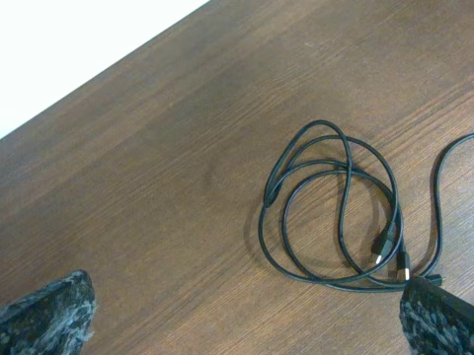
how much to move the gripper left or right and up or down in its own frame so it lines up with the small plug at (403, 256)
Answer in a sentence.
It's 17.9 centimetres right and 18.0 centimetres down in the gripper's frame.

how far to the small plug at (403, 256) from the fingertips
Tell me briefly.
Around 34.4 centimetres to the small plug at (403, 256).

